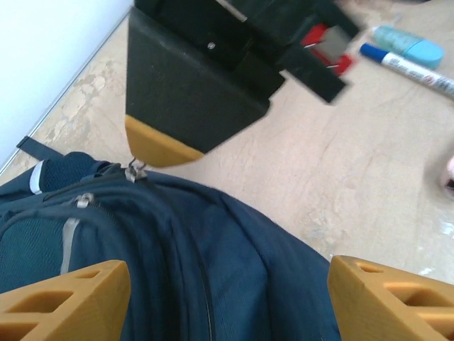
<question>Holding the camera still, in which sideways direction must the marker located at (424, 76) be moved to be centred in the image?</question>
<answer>Left.</answer>
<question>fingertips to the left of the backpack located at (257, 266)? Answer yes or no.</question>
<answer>Yes.</answer>
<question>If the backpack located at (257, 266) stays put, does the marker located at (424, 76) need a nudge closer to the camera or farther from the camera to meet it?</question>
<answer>Closer.</answer>
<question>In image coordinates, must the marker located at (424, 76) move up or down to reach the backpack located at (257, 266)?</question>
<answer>Down.</answer>
